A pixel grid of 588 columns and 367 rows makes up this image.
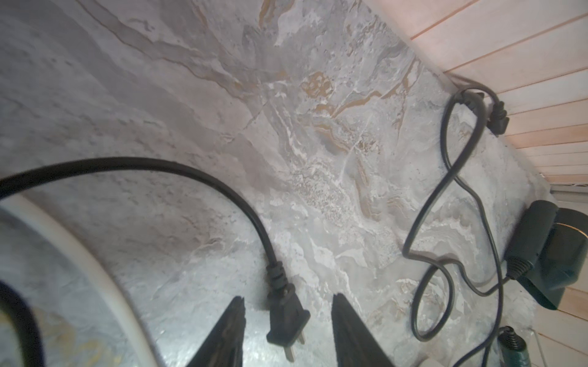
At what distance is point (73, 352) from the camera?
89mm

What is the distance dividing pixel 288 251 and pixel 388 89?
0.15 metres

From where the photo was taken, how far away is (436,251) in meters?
0.23

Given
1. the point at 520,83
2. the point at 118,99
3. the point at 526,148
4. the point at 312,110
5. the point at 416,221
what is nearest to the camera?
the point at 118,99

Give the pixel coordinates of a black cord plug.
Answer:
[288,320]

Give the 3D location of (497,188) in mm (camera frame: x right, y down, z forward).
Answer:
(303, 1, 297)

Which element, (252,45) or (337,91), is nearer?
(252,45)

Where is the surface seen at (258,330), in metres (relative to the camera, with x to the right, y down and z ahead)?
(-0.019, 0.085, 0.131)

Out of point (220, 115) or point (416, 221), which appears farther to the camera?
point (416, 221)

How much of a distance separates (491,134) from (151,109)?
378 millimetres

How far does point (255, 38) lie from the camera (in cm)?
11.5

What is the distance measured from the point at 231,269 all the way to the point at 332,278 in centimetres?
7.9

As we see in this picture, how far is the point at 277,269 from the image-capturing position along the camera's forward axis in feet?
0.42

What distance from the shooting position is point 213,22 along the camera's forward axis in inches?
4.11

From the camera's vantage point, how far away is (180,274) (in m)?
0.11

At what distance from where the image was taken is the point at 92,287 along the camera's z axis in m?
0.09

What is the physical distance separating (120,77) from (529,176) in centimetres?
56.2

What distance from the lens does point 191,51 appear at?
101 millimetres
